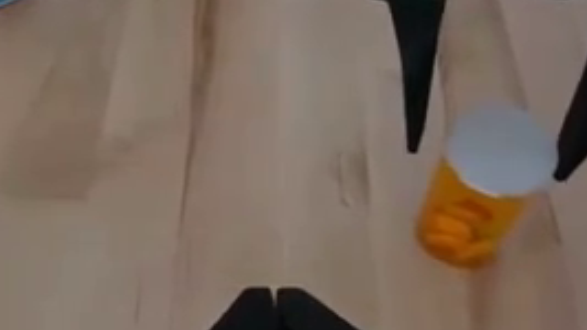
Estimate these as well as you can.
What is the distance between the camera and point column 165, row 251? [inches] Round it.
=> around 13 inches
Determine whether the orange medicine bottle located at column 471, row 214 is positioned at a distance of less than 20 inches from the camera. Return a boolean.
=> true
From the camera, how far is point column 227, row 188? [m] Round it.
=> around 0.35 metres
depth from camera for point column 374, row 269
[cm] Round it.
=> around 33 centimetres
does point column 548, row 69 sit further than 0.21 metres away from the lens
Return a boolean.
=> true
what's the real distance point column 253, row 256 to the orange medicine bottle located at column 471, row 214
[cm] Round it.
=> around 10 centimetres
